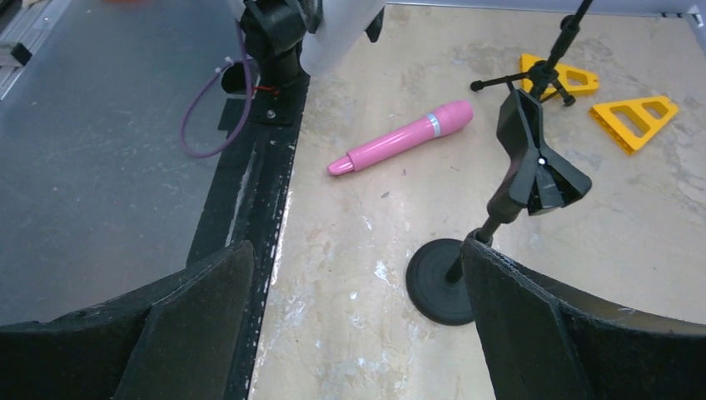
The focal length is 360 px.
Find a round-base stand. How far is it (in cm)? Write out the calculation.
Pixel: (440, 296)
Endpoints: (430, 242), (444, 324)
Span in the image = √((444 − 430)² + (324 − 242)²) = 83 px
Actual span ≈ 10.2 cm
Distance = focal length × actual span / span in the image = 360 × 10.2 / 83 = 44.2 cm
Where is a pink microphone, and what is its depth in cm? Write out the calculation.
Pixel: (444, 121)
Endpoints: (328, 166), (471, 109)
Span in the image = √((471 − 328)² + (166 − 109)²) = 154 px
Actual span ≈ 23.0 cm
Distance = focal length × actual span / span in the image = 360 × 23.0 / 154 = 53.8 cm
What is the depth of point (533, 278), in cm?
9.8
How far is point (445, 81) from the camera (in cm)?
62.1
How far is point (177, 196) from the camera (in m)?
0.512
